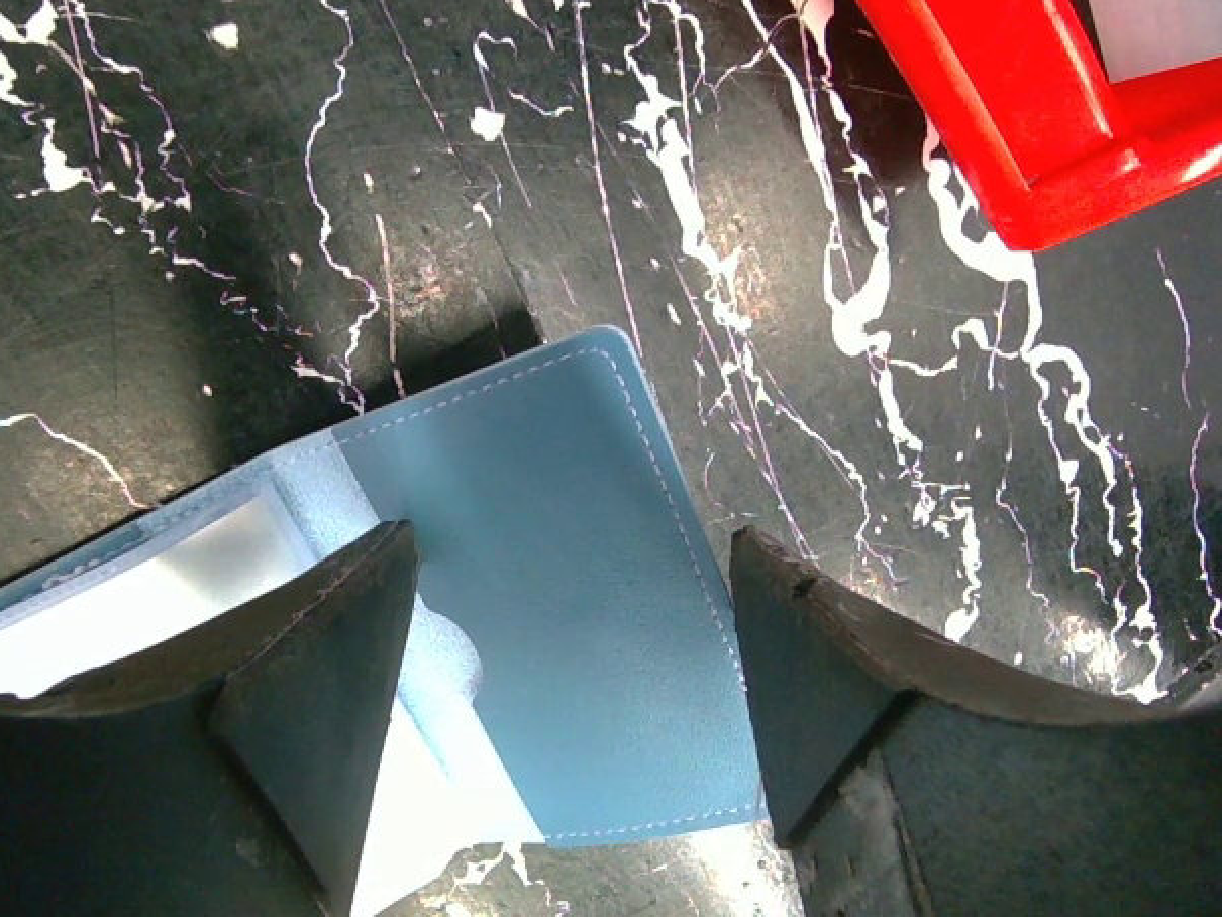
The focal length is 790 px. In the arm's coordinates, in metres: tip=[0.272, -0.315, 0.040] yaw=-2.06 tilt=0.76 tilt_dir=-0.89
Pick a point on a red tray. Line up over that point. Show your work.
Red tray: pixel (1063, 150)
Spot straight below the gripper: (555, 530)
Offset right in the picture ≈ 0.102 m
Offset up in the picture ≈ 0.076 m
Picture right, in the arm's axes = (cos(yaw), sin(yaw)) = (cos(-2.06), sin(-2.06)) = (-0.470, -0.883)
Picture up, in the arm's axes = (-sin(yaw), cos(yaw)) = (0.883, -0.470)
Move = offset right × picture right + offset up × picture up = 0.102 × (-0.470, -0.883) + 0.076 × (0.883, -0.470) = (0.019, -0.126) m
Target = tip + move = (0.272, -0.315) + (0.019, -0.126) = (0.291, -0.441) m
Length of the move = √(0.019² + (-0.126)²) = 0.127 m
Lined up before moving (within 0.02 m)? 0.127 ≥ 0.02, so no
